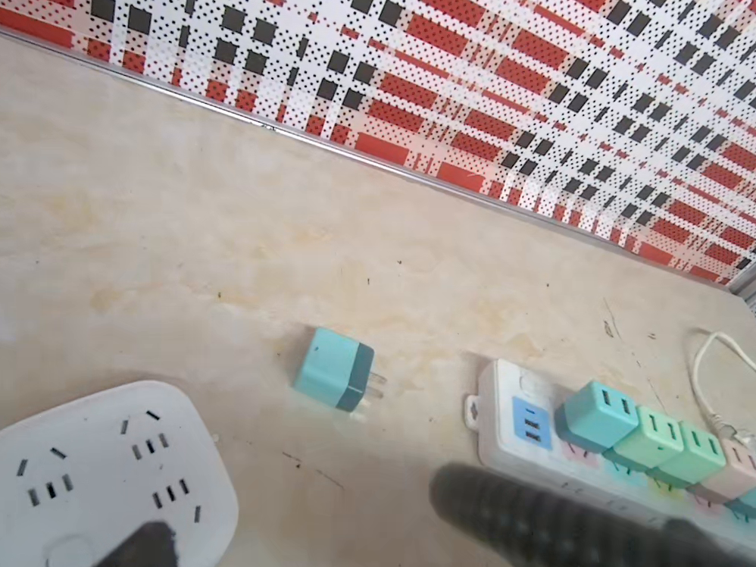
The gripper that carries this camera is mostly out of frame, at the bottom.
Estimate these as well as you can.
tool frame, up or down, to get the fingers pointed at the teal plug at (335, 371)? down
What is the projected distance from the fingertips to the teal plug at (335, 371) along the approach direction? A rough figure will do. 21 cm
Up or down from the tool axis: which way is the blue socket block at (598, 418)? down
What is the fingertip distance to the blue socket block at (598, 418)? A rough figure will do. 31 cm
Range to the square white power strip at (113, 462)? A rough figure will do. 24 cm
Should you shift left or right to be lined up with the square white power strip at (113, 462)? left
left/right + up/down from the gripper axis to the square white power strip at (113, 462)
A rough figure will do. left: 14 cm, then down: 10 cm
